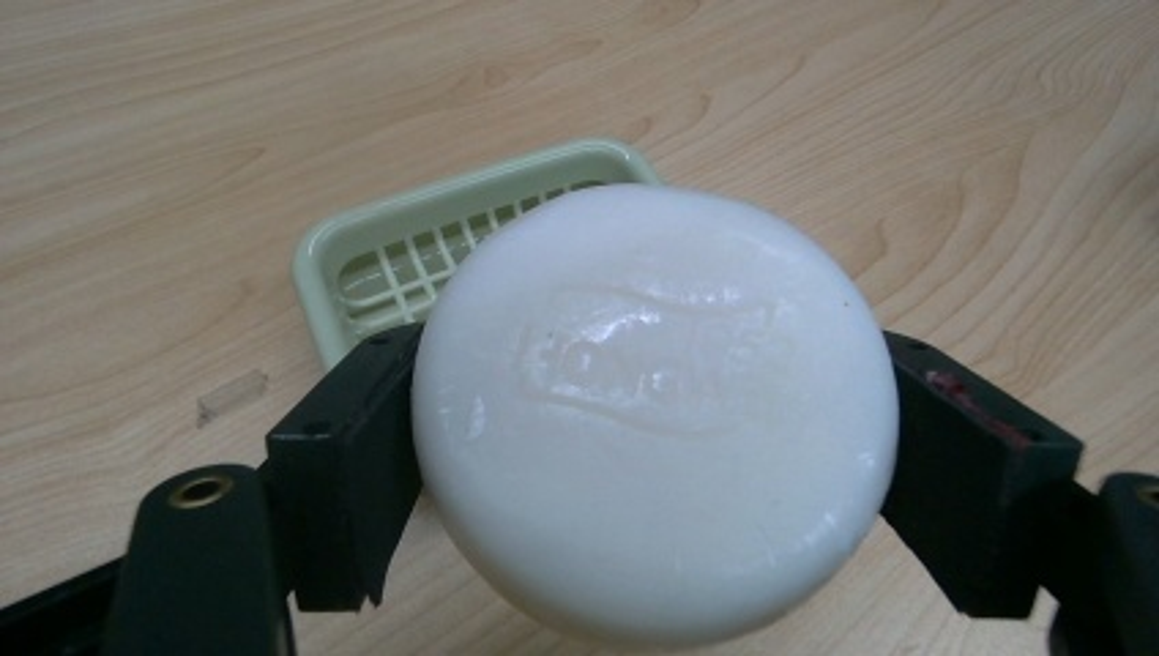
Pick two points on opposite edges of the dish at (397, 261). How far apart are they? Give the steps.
True span ~ 11.6 cm
Edges: (305, 305), (619, 144)
Apparent span = sqrt((619 - 305)**2 + (305 - 144)**2) = 353 px
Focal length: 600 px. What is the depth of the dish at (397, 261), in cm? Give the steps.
Depth = focal length * true span / apparent span = 600 * 11.6 / 353 = 19.7 cm
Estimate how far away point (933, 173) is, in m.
0.263
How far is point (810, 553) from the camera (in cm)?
6.5
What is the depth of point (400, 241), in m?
0.194
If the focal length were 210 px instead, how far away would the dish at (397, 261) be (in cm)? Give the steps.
Depth = focal length * true span / apparent span = 210 * 11.6 / 353 = 6.9 cm
